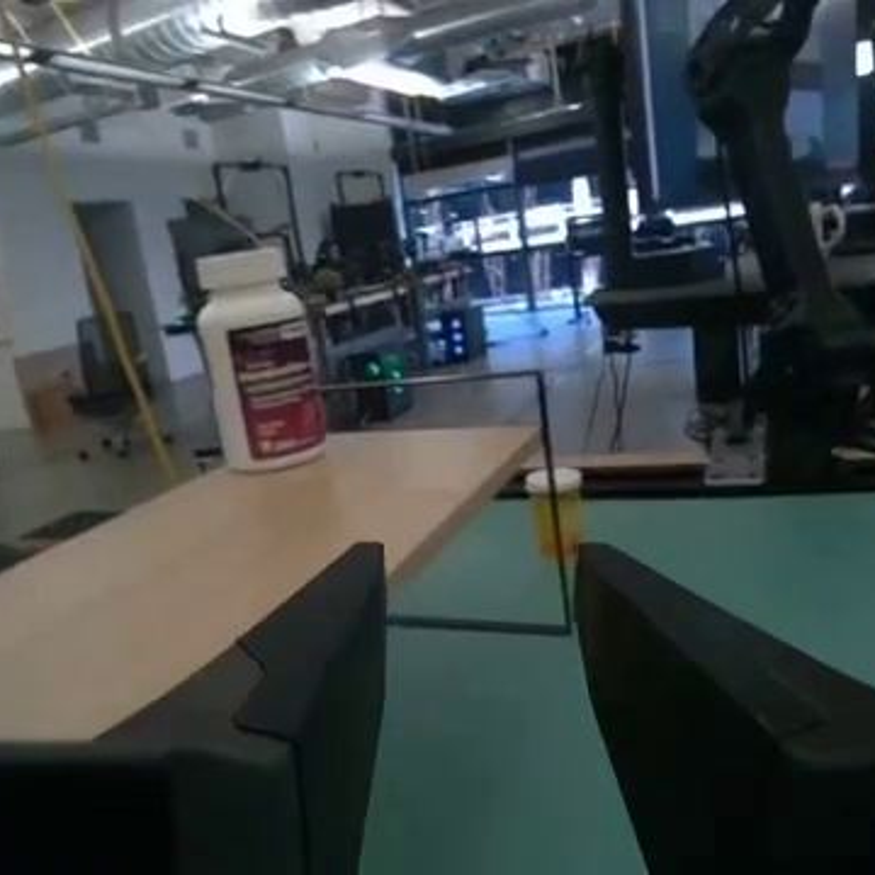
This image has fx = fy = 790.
Q: Suppose you drive the end effector forward by 0.82 meters. Would you still come up short of the white headache bottle located at 253,336? Write 1 for yes and 0 for no.
A: 0
Q: Figure out whether the white headache bottle located at 253,336 lies left or right of the hand.
A: Left.
